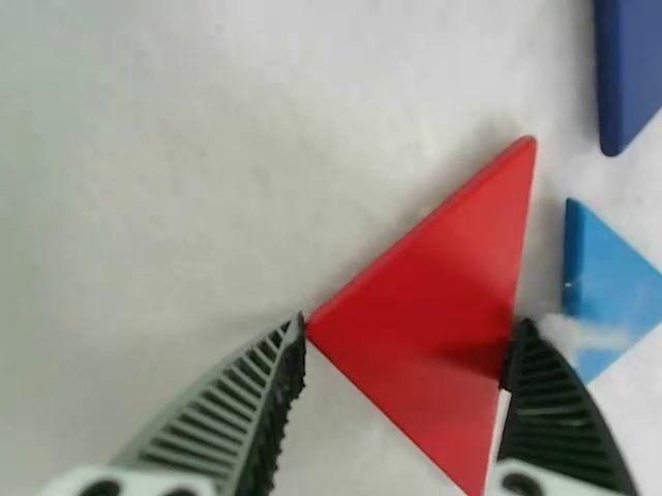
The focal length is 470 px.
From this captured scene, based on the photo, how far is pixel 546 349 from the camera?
10.3 cm

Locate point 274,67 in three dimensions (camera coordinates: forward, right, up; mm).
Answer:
(105, -13, 41)

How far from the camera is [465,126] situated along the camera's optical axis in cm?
10.5

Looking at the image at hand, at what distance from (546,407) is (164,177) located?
98mm

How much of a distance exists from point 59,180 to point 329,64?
7.2 centimetres

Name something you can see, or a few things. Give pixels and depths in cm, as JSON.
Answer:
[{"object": "light blue triangle", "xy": [600, 280], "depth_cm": 10.7}, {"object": "red triangle", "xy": [434, 331], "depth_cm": 11.4}]

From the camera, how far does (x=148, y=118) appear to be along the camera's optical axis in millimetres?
110

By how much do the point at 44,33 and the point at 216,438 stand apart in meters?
0.097

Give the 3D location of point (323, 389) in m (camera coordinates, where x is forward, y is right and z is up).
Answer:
(0.126, -0.002, -0.038)

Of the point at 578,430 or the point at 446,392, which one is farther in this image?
the point at 446,392

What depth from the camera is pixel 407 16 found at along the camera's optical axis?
0.328ft

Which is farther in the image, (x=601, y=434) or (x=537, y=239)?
(x=537, y=239)

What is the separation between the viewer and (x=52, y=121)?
4.40 inches

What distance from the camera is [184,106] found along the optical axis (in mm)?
108

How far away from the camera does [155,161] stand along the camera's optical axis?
0.369 feet

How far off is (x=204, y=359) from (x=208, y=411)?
3.8 cm

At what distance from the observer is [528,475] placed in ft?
0.242

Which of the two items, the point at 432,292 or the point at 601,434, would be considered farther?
the point at 432,292
